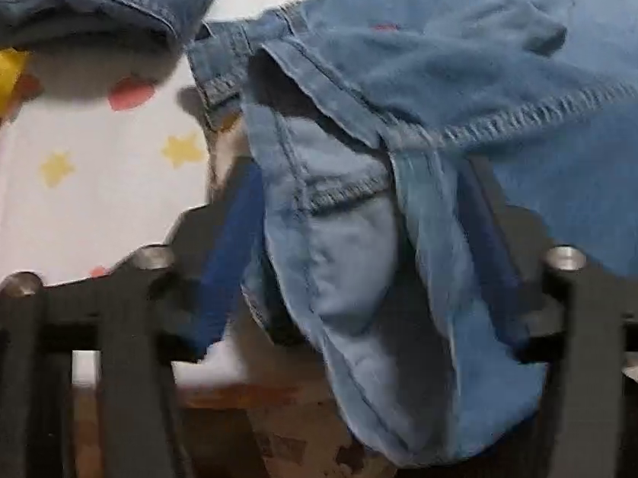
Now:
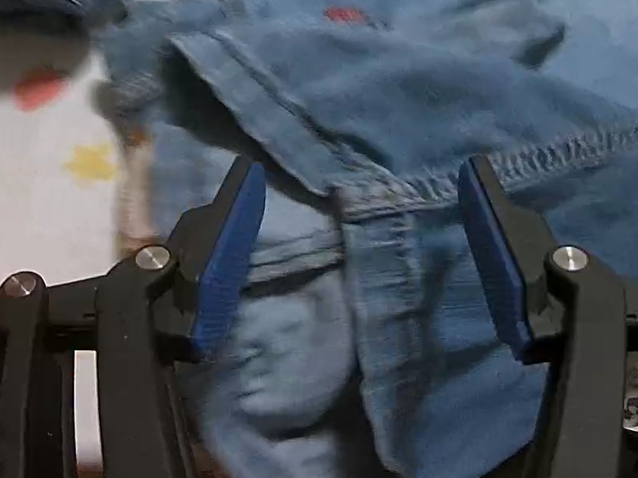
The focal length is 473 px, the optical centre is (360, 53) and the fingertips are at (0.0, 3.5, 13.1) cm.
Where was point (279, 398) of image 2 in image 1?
[342, 298]
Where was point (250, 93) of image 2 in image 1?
[319, 82]
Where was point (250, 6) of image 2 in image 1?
[310, 23]
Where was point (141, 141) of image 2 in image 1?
[230, 124]
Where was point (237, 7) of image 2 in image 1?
[301, 24]
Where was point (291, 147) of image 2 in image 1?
[352, 118]
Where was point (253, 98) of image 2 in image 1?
[322, 86]
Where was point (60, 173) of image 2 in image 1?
[155, 158]
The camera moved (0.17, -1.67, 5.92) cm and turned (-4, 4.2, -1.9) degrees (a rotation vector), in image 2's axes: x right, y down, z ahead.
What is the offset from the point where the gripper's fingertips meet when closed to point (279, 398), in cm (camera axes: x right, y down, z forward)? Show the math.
Same point in image 1: (342, 298)
Lens distortion: too large to triangulate
Depth by eye ≈ 10.9 cm
Right of the camera ≈ -2.4 cm
Down from the camera ≈ 10.1 cm
Offset = (right, down, depth) − fingertips = (-2.4, 10.1, 10.9) − (0.0, 3.5, 13.1) = (-2.4, 6.6, -2.2) cm
Is that point where the fingertips would close? no
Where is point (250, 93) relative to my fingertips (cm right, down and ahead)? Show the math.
Same point in image 1: (319, 82)
Lens distortion: small
Corrected for the turn = (319, 82) rotated by (4, -4.2, 1.9) degrees = (283, 47)
Shift in y = 47 − 93 = -46 px
Pixels from centre = 47 − 53 = -6 px
Depth = (focal length × move down − pixels from centre × move ahead) / shift = (473 × (-1.67) − (-6) × 5.92) / (-46) = (-789.91 − (-35.52)) / (-46) = -754.39 / (-46) = 16.4 cm
Right of the camera = (x − centre x) × depth / focal length = (250 − 360) × 16.4 / 473 = -3.8 cm
Down from the camera = (y − centre y) × depth / focal length = (93 − 53) × 16.4 / 473 = 1.4 cm
Offset = (right, down, depth) − fingertips = (-3.8, 1.4, 16.4) − (0.0, 3.5, 13.1) = (-3.8, -2.1, 3.3) cm
Is that point where the fingertips would close? no
